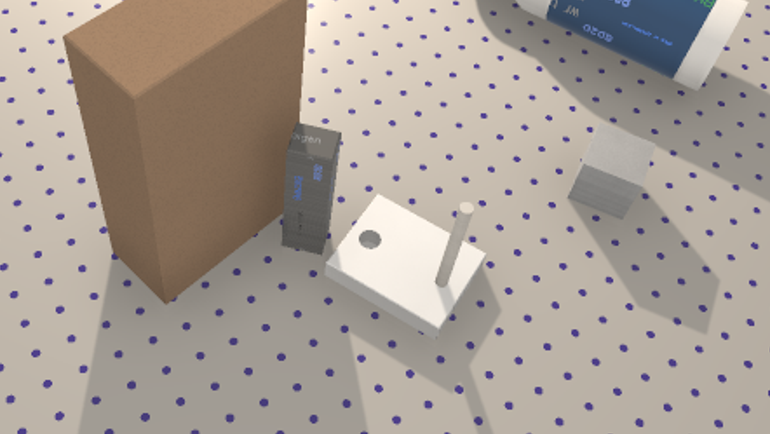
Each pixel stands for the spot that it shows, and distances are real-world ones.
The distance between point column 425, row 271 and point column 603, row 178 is 4.1 inches.
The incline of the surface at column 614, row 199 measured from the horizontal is 90°.
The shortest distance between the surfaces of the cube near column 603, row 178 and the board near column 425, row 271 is 2.6 inches.
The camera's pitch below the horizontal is 56°.
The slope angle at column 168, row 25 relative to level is 0°.
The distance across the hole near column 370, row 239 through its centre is 0.4 inches.
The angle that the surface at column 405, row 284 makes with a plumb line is 90°.
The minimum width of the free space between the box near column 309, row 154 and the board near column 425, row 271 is 0.3 inches.
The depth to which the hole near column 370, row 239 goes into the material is 0.4 inches.
